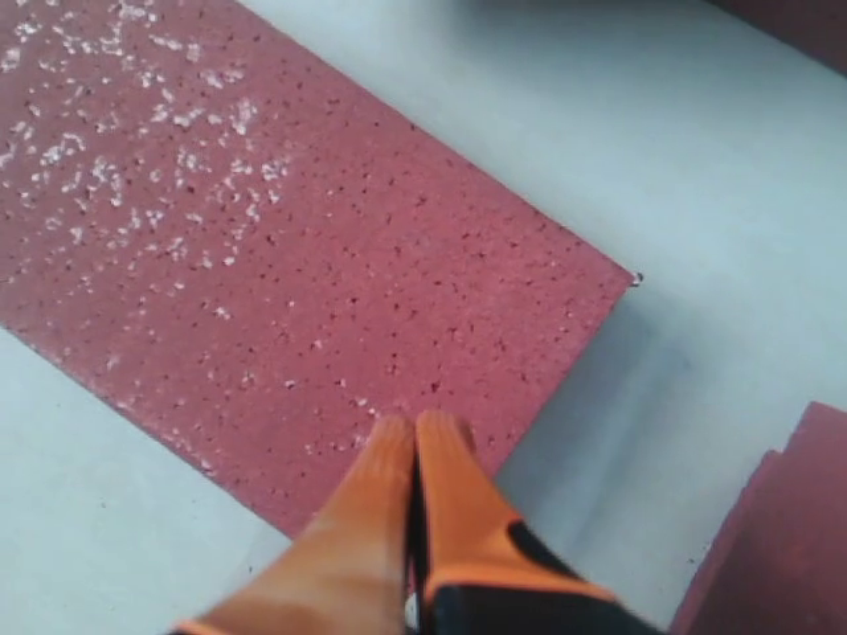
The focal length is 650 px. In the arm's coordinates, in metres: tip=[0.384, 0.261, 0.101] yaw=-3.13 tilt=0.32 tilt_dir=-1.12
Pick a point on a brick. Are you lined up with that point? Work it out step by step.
Brick: at (266, 240)
Going straight down, the gripper lands at: (448, 385)
Offset right in the picture ≈ -0.054 m
Offset up in the picture ≈ 0.041 m
Picture right, in the arm's axes = (cos(yaw), sin(yaw)) = (cos(-3.13), sin(-3.13)) = (-1.000, -0.012)
Picture up, in the arm's axes = (-sin(yaw), cos(yaw)) = (0.012, -1.000)
Move = offset right · picture right + offset up · picture up = -0.054 · (-1.000, -0.012) + 0.041 · (0.012, -1.000) = (0.054, -0.040) m
Goal = tip + move = (0.384, 0.261) + (0.054, -0.040) = (0.438, 0.221) m
Length of the move = √(0.054² + (-0.040)²) = 0.067 m
Lined up (within 0.02 m)? 0.067 ≥ 0.02, so no
